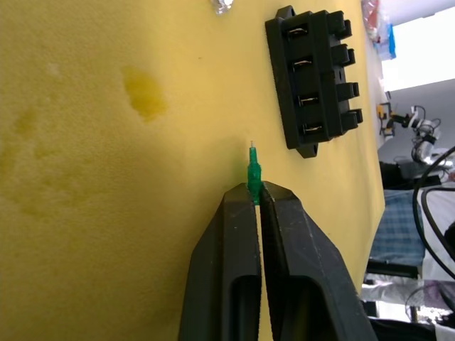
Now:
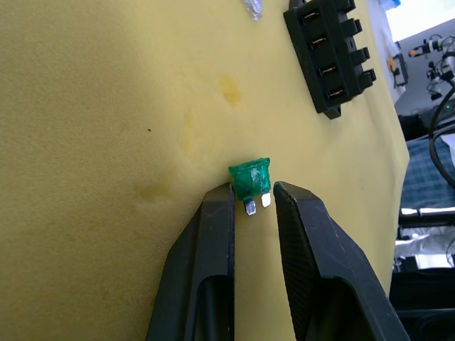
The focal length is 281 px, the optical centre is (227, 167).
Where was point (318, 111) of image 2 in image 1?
[289, 147]
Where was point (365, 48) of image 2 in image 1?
[355, 84]
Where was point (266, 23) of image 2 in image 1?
[238, 26]
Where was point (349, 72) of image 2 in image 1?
[332, 107]
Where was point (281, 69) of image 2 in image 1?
[248, 87]
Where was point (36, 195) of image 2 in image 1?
out of view
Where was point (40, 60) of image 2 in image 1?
out of view
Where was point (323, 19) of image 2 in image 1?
[311, 38]
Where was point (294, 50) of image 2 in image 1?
[272, 68]
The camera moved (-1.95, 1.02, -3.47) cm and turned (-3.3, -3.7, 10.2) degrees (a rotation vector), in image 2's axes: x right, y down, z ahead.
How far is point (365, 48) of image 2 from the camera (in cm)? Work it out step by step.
In image 1: (355, 84)
Lens distortion: small
With the camera's turn undone = (355, 84) rotated by (3.3, 3.7, -10.2) degrees = (361, 39)
Shift in y = 39 − 48 = -9 px, too small to triangulate
Depth by eye ≈ 17.2 cm
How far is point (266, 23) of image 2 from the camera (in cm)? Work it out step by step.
In image 1: (238, 26)
Lens distortion: small
With the camera's turn undone = (238, 26) rotated by (3.3, 3.7, -10.2) degrees = (229, 4)
Shift in x = 229 − 266 = -37 px
Pixels from centre = 229 − 227 = 2 px
Depth = (focal length × move right − pixels from centre × move ahead) ÷ shift = (281 × (-1.95) − 2 × (-3.47)) ÷ (-37) = (-547.95 − (-6.94)) ÷ (-37) = -541.01 ÷ (-37) = 14.6 cm
